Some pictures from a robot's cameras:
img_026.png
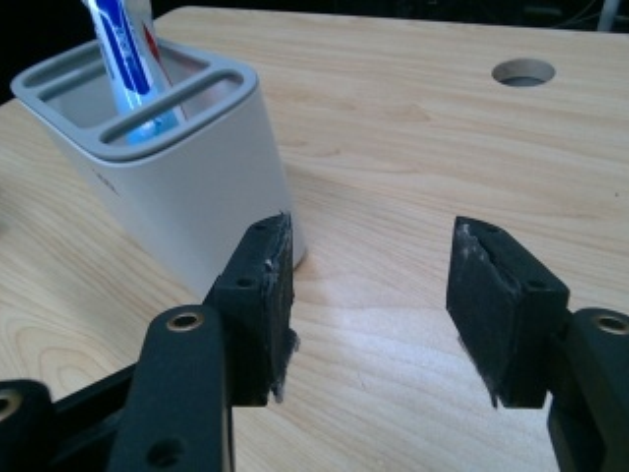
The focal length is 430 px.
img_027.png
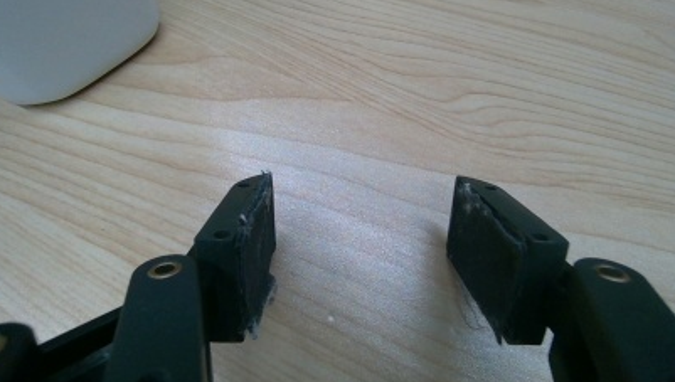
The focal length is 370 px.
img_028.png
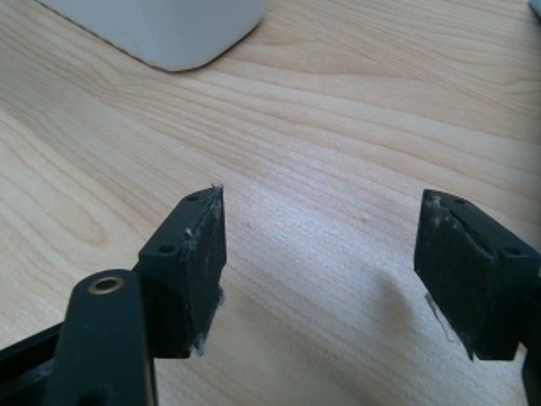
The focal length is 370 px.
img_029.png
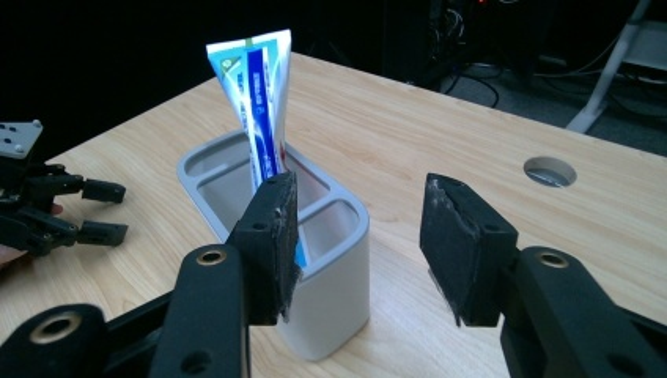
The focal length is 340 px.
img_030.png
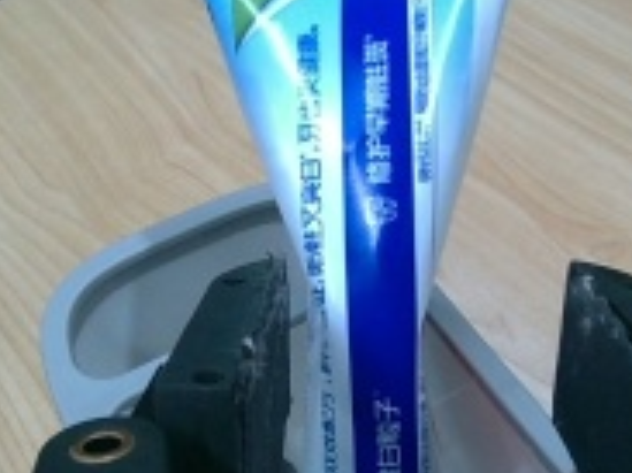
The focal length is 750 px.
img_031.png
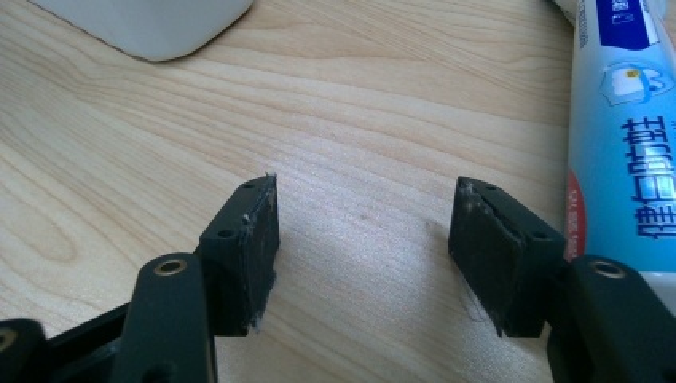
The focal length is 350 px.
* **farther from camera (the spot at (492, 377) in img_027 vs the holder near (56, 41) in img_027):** the holder near (56, 41) in img_027
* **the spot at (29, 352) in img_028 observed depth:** 6.3 cm
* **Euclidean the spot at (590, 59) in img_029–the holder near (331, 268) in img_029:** 199.8 cm
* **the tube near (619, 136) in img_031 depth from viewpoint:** 8.7 cm
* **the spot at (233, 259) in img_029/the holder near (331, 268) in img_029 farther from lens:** the holder near (331, 268) in img_029
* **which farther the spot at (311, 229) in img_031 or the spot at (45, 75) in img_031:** the spot at (45, 75) in img_031
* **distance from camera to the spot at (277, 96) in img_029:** 21.9 cm
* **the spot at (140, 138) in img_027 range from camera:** 12.7 cm
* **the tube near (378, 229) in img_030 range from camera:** 11.8 cm
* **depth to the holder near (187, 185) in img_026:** 17.5 cm
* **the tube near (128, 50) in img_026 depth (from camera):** 19.9 cm
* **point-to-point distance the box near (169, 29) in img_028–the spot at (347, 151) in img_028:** 8.8 cm
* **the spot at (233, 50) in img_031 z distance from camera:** 15.3 cm
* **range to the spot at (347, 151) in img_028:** 14.5 cm
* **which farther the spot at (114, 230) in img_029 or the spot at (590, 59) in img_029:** the spot at (590, 59) in img_029
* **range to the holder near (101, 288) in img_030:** 16.6 cm
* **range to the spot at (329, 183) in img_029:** 21.8 cm
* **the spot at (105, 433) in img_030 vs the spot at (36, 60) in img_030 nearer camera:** the spot at (105, 433) in img_030
